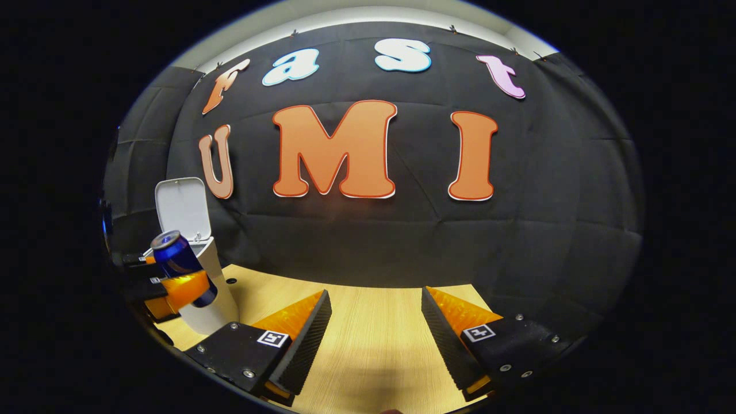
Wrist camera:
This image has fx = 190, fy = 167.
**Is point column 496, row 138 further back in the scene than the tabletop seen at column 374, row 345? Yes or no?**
yes

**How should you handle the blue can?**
Grip it gently around its sides so that it doesn't get dented.

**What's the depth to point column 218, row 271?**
334 millimetres, roughly.

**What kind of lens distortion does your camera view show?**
Strong fisheye distortion with black edges.

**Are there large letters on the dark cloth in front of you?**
Yes, there are.

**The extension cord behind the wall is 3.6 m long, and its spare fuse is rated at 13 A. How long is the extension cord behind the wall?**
The extension cord is 3.6 m long.

